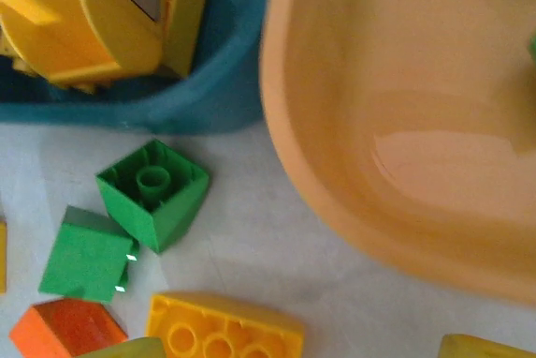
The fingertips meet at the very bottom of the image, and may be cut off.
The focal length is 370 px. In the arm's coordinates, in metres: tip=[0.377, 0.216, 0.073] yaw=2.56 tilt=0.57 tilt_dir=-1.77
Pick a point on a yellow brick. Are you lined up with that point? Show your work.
Yellow brick: pixel (230, 352)
Where the gripper would land: (333, 311)
Gap right in the image ≈ -0.038 m
Gap up in the image ≈ -0.014 m
Image right, in the arm's axes = (cos(yaw), sin(yaw)) = (cos(2.56), sin(2.56)) = (-0.836, 0.549)
Image up, in the arm's axes = (-sin(yaw), cos(yaw)) = (-0.549, -0.836)
Move = gap right × image right + gap up × image up = -0.038 × (-0.836, 0.549) + (-0.014) × (-0.549, -0.836) = (0.039, -0.009) m
Target = tip + move = (0.377, 0.216) + (0.039, -0.009) = (0.416, 0.207) m
Distance to move = √(0.039² + (-0.009)²) = 0.040 m
Lined up (within 0.02 m)? 0.040 ≥ 0.02, so no
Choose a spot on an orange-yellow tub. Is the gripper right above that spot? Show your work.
Orange-yellow tub: pixel (422, 206)
Where the gripper would land: (333, 311)
Gap right in the image ≈ 0.035 m
Gap up in the image ≈ 0.041 m
Image right, in the arm's axes = (cos(yaw), sin(yaw)) = (cos(2.56), sin(2.56)) = (-0.836, 0.549)
Image up, in the arm's axes = (-sin(yaw), cos(yaw)) = (-0.549, -0.836)
Move = gap right × image right + gap up × image up = 0.035 × (-0.836, 0.549) + 0.041 × (-0.549, -0.836) = (-0.052, -0.015) m
Target = tip + move = (0.377, 0.216) + (-0.052, -0.015) = (0.325, 0.201) m
Distance to move = √((-0.052)² + (-0.015)²) = 0.054 m
Lined up (within 0.02 m)? 0.054 ≥ 0.02, so no
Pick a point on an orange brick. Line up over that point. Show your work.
Orange brick: pixel (65, 330)
Where the gripper would land: (333, 311)
Gap right in the image ≈ -0.110 m
Gap up in the image ≈ -0.008 m
Image right, in the arm's axes = (cos(yaw), sin(yaw)) = (cos(2.56), sin(2.56)) = (-0.836, 0.549)
Image up, in the arm's axes = (-sin(yaw), cos(yaw)) = (-0.549, -0.836)
Move = gap right × image right + gap up × image up = -0.110 × (-0.836, 0.549) + (-0.008) × (-0.549, -0.836) = (0.096, -0.054) m
Target = tip + move = (0.377, 0.216) + (0.096, -0.054) = (0.473, 0.162) m
Distance to move = √(0.096² + (-0.054)²) = 0.110 m
Lined up to begin with (within 0.02 m)? 0.110 ≥ 0.02, so no
